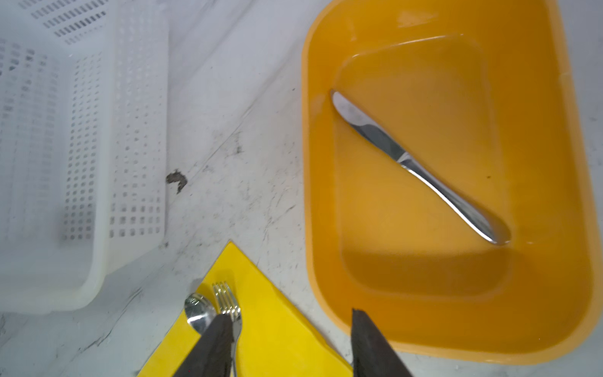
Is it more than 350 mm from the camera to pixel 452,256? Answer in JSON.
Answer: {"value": false}
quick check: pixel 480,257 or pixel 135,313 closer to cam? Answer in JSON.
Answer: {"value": "pixel 480,257"}
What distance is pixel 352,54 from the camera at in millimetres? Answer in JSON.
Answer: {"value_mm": 253}
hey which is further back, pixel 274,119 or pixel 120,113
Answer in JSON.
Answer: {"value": "pixel 274,119"}
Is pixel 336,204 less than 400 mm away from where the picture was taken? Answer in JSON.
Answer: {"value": true}
